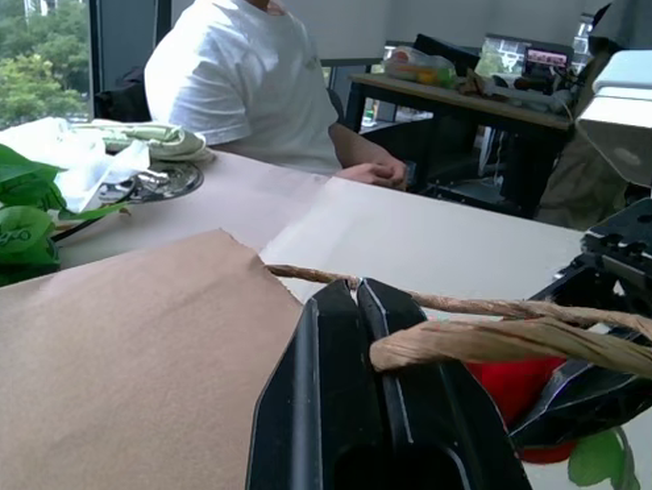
1. Tell me if the spot at pixel (187, 401) is beyond 40 centimeters from the camera.
no
2. How far is it from the spot at pixel (578, 277) over to the spot at pixel (435, 59)?
Straight line: 123.8 centimeters.
3. What distance is there between the spot at pixel (162, 62) and the spot at pixel (187, 401)?
Roughly 84.7 centimeters in a straight line.
4. How far do you reckon the spot at pixel (642, 169) is from the spot at pixel (224, 137)?
Estimated: 75.9 centimeters.
5. Find which of the spot at pixel (578, 277) and the spot at pixel (224, 137) lies farther from the camera.
The spot at pixel (224, 137) is more distant.
